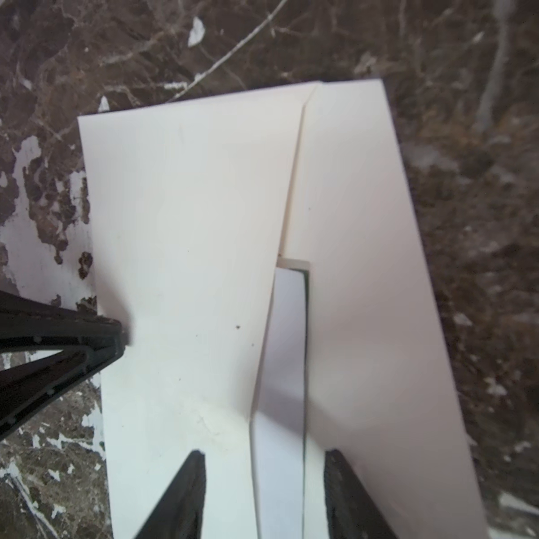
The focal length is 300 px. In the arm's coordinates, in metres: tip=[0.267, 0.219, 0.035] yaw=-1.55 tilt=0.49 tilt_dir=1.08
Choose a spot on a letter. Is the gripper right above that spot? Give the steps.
Letter: at (289, 351)
Going straight down, the gripper lands at: (286, 396)
Offset right in the image ≈ 0.001 m
Offset up in the image ≈ 0.017 m
Image right, in the arm's axes = (cos(yaw), sin(yaw)) = (cos(-1.55), sin(-1.55)) = (0.021, -1.000)
Image up, in the arm's axes = (-sin(yaw), cos(yaw)) = (1.000, 0.021)
Move = offset right · image right + offset up · image up = 0.001 · (0.021, -1.000) + 0.017 · (1.000, 0.021) = (0.017, -0.001) m
Target = tip + move = (0.267, 0.219) + (0.017, -0.001) = (0.284, 0.218) m
Distance to move = √(0.017² + (-0.001)²) = 0.017 m
Lined up (within 0.02 m)? 0.017 < 0.02, so yes
